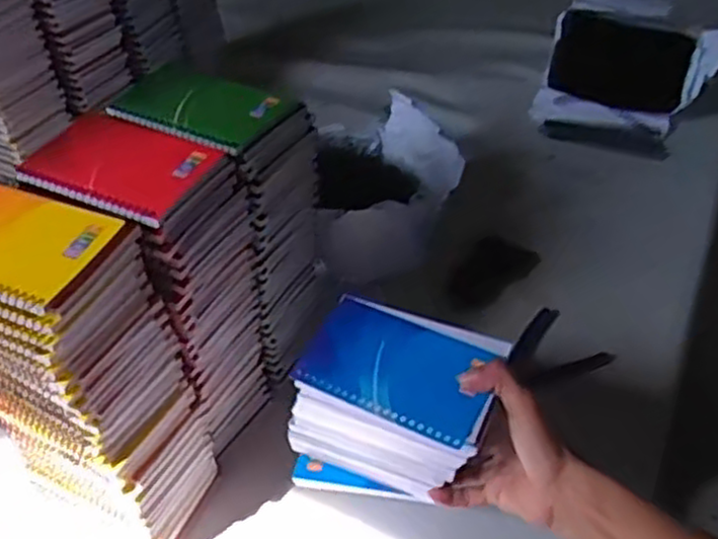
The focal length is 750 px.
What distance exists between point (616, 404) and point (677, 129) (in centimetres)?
44.5

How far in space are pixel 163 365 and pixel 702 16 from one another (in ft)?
4.235

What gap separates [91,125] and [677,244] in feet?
2.159

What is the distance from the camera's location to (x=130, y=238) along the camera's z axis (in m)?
0.487

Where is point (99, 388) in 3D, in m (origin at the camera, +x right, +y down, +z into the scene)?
(-0.171, 0.078, 0.494)

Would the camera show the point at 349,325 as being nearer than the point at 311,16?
Yes

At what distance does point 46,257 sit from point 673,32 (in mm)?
854

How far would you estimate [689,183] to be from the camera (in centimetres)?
93.7

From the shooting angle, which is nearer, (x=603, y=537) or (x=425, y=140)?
(x=603, y=537)

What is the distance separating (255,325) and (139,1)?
1.637 ft

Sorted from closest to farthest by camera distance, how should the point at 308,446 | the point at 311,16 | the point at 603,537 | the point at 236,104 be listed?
the point at 603,537 < the point at 308,446 < the point at 236,104 < the point at 311,16

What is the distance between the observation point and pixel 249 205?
1.877 feet

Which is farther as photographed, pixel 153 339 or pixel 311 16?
pixel 311 16

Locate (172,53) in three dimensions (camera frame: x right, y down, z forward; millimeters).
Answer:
(-253, -294, 1021)

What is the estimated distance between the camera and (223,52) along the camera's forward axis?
1.096 m

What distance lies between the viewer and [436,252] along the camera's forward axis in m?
0.795

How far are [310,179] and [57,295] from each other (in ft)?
0.845

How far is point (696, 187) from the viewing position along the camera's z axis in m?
0.929

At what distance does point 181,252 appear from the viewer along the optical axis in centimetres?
51.7

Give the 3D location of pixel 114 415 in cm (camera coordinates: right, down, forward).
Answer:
(-16.6, 10.0, 51.1)

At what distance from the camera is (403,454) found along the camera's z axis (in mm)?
537

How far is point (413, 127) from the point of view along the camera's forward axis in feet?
2.839

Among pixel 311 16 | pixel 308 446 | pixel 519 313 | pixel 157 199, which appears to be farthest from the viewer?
pixel 311 16
